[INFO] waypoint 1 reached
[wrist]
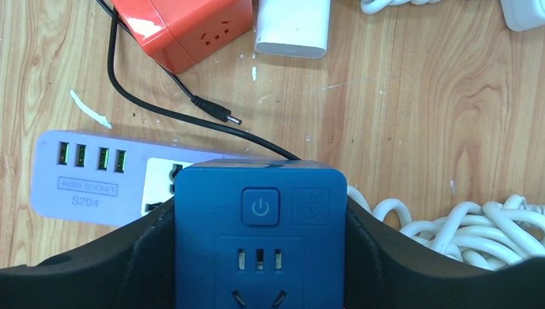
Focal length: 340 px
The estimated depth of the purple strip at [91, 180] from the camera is 0.188 m.
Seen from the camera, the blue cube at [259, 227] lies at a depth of 0.114 m.
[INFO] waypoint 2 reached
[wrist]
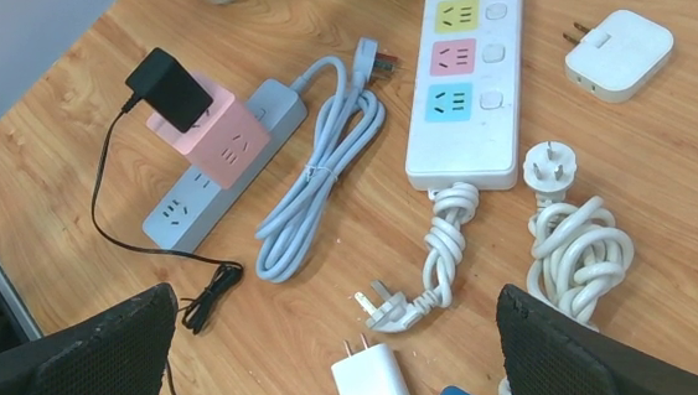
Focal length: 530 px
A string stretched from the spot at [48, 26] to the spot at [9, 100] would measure 0.110 m.
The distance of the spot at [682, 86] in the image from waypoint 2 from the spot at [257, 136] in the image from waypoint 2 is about 0.320 m.
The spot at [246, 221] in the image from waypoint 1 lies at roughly 0.113 m from the camera.
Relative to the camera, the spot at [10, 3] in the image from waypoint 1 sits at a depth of 0.211 m.
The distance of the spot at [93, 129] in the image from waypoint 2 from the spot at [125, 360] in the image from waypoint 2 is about 0.519 m.
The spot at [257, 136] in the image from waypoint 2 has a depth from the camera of 0.436 m.
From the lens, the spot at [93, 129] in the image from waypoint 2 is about 0.572 m away.
